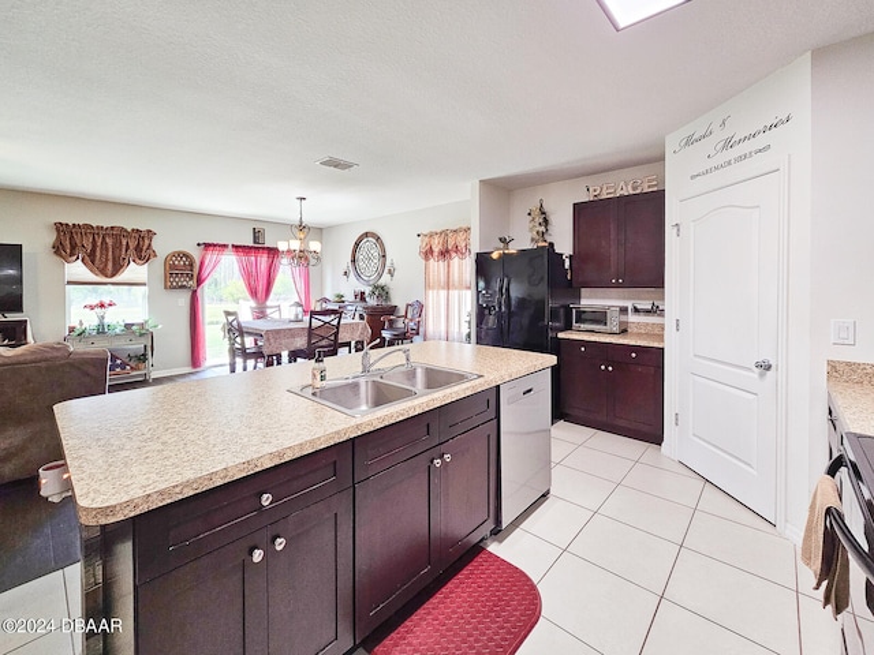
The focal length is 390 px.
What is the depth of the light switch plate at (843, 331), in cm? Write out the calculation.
Edge pixels: (843, 319), (843, 345)
Real span ≈ 13.6 cm
Apparent span = 345 - 319 = 26 px
Distance = focal length · real span / apparent span = 390 · 13.6 / 26 = 204.0 cm
